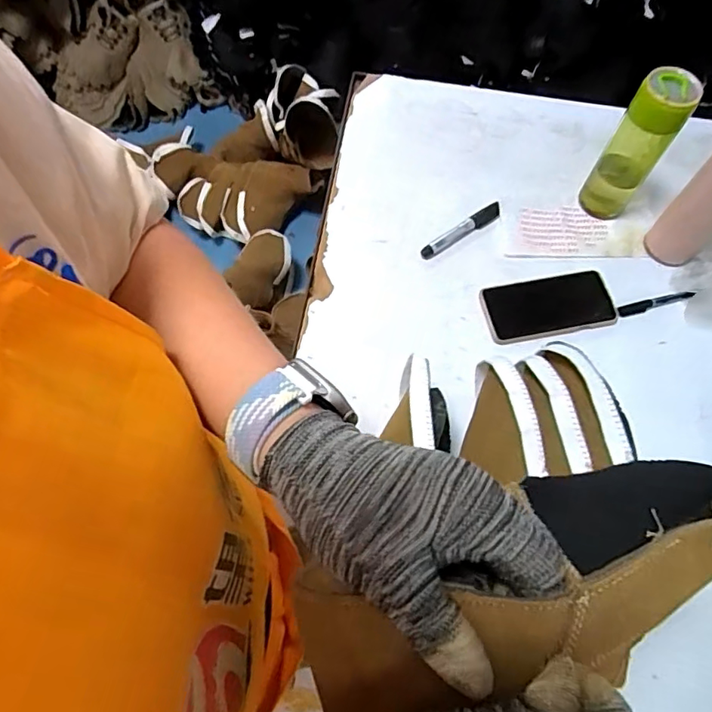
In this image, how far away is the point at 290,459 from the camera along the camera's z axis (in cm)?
24.7

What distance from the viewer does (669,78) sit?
61.4 centimetres

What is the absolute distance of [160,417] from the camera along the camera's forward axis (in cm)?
24.8

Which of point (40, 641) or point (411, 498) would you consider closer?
point (40, 641)

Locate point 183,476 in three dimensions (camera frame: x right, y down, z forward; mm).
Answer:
(-82, 58, 258)

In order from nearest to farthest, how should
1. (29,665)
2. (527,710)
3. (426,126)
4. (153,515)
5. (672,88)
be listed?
(29,665) → (527,710) → (153,515) → (672,88) → (426,126)

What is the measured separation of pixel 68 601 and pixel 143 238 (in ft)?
0.660

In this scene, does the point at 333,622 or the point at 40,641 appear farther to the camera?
the point at 333,622

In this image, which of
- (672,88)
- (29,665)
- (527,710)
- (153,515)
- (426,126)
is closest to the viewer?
(29,665)

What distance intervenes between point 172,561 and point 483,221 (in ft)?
2.041

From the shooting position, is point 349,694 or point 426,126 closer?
point 349,694

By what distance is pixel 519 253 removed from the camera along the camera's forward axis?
72.2cm

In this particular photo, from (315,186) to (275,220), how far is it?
151 millimetres

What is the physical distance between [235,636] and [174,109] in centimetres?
192.1

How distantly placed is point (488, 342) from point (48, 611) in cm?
56.3

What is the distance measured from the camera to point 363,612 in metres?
0.245

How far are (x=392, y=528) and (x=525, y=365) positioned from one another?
350 mm

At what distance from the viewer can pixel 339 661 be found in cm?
25.5

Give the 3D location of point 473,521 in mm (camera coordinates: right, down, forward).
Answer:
(48, 68, 220)

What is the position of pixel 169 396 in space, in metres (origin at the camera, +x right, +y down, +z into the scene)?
(-0.088, 0.020, 0.258)

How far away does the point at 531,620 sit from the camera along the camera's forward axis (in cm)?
21.4

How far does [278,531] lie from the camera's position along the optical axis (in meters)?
0.440

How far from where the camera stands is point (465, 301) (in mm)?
687
